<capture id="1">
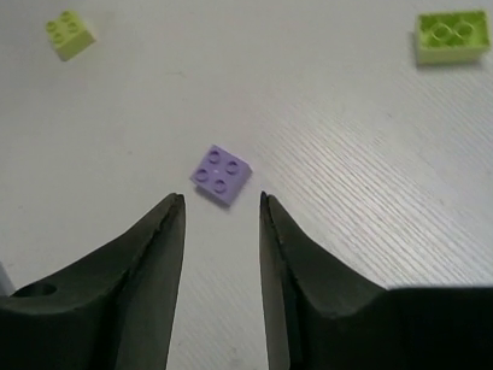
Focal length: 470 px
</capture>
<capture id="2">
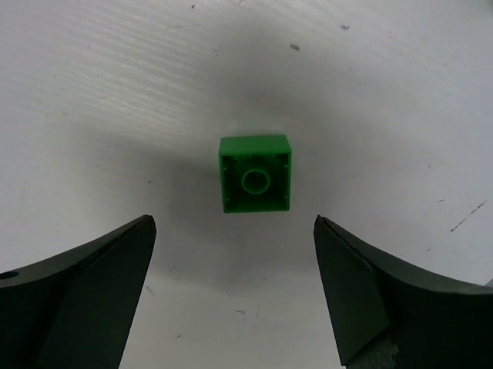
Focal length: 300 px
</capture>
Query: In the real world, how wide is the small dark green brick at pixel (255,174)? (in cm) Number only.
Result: 3.1
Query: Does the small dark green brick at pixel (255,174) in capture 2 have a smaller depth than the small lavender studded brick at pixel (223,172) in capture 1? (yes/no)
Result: Yes.
